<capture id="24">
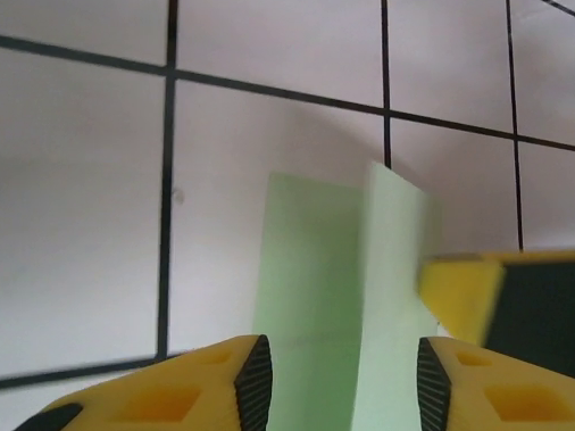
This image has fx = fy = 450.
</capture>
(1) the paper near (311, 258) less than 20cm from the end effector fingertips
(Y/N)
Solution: Y
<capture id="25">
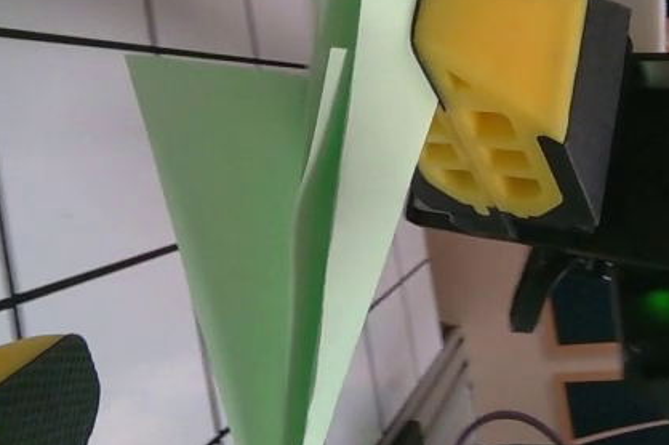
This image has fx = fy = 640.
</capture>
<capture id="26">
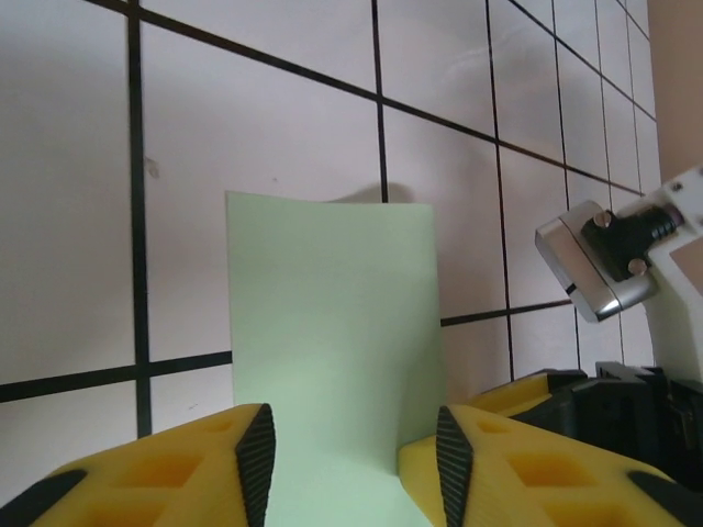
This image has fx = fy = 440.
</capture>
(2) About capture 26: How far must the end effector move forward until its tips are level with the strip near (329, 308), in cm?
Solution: 6.9
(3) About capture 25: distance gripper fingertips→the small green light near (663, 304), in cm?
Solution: 20.0
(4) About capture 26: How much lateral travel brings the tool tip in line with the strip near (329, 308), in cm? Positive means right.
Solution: -0.9
